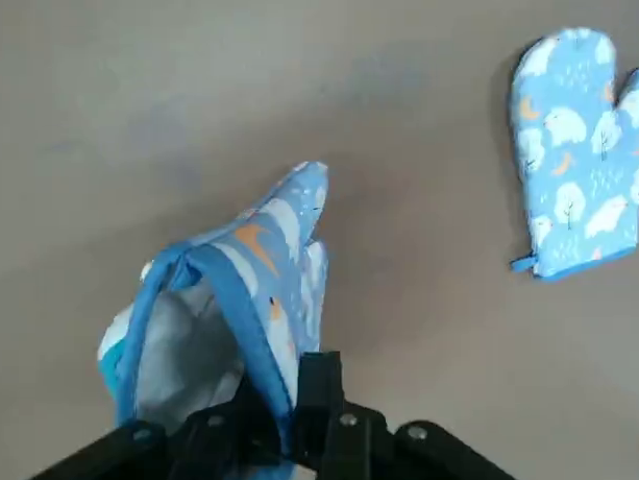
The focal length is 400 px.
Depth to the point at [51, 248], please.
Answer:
0.381 m
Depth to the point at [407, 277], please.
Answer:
0.455 m
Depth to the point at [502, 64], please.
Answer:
0.392 m
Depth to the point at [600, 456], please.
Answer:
0.620 m
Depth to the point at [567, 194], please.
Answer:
0.433 m
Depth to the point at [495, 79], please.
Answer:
0.396 m
